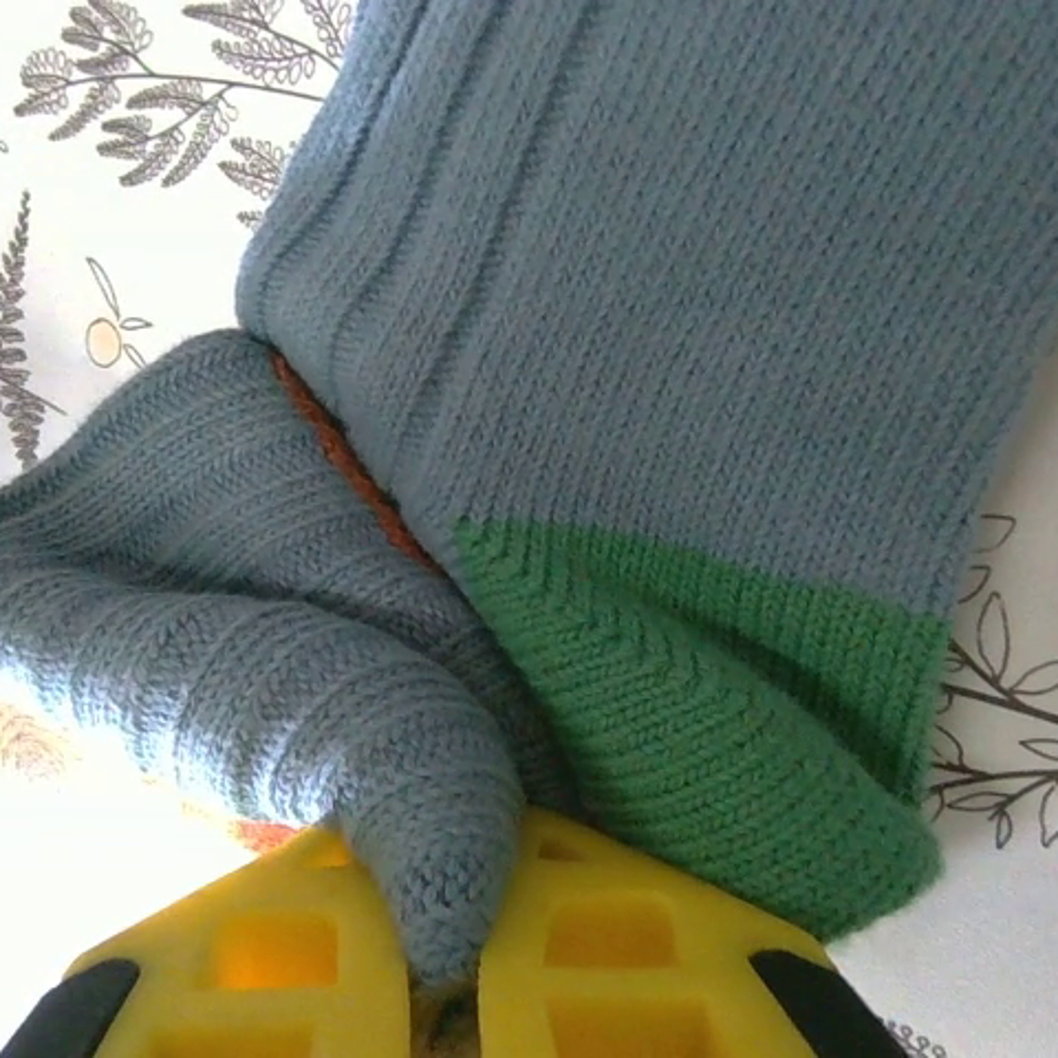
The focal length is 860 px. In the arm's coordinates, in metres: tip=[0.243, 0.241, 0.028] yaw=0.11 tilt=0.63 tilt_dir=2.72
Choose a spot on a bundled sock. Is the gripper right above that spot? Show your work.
Bundled sock: pixel (673, 298)
Where the gripper would land: (523, 788)
Error right in the image ≈ 0.021 m
Error up in the image ≈ 0.058 m
Image right, in the arm's axes = (cos(yaw), sin(yaw)) = (cos(0.11), sin(0.11)) = (0.994, 0.110)
Image up, in the arm's axes = (-sin(yaw), cos(yaw)) = (-0.110, 0.994)
Move = error right × image right + error up × image up = 0.021 × (0.994, 0.110) + 0.058 × (-0.110, 0.994) = (0.014, 0.060) m
Target = tip + move = (0.243, 0.241) + (0.014, 0.060) = (0.257, 0.301) m
Distance to move = √(0.014² + 0.060²) = 0.062 m
Lined up (within 0.02 m)? 0.062 ≥ 0.02, so no
